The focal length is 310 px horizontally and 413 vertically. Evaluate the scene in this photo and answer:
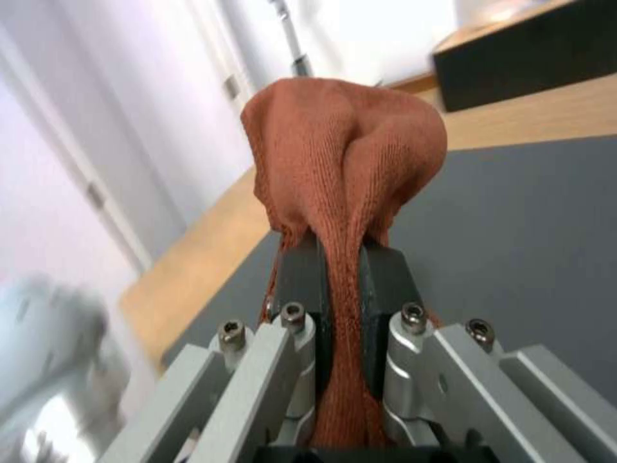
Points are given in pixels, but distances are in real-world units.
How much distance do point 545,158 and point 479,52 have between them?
0.18 m

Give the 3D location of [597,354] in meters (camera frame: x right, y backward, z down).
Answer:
(0.178, -0.193, 0.056)

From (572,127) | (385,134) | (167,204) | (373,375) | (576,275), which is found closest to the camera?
(373,375)

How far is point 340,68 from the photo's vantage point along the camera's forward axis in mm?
860

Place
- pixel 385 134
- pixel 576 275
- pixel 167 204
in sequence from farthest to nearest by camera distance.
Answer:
pixel 167 204, pixel 576 275, pixel 385 134

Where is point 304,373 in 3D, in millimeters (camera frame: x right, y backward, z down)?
(-1, -84, 28)

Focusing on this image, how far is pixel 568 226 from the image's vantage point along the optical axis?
0.867 feet

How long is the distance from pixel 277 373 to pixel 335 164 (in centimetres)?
7.2

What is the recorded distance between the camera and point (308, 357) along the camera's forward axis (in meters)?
0.08

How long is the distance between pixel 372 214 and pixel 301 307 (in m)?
0.05

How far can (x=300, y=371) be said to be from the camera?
0.274 ft

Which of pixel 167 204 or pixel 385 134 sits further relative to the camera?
pixel 167 204

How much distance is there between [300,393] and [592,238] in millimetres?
278

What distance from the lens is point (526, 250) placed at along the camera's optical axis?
0.881 feet

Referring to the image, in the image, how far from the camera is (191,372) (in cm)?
7.4

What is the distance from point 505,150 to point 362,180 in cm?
33.9

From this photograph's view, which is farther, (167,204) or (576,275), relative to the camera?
(167,204)

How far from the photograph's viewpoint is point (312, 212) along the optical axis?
4.72 inches

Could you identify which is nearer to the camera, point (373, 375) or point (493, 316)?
point (373, 375)

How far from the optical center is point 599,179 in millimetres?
281

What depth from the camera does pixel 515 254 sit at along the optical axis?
10.66 inches

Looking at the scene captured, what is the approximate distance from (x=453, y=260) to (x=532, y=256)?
6.3 centimetres

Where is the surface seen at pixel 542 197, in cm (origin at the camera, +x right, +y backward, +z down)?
(22.4, -30.0, -2.6)
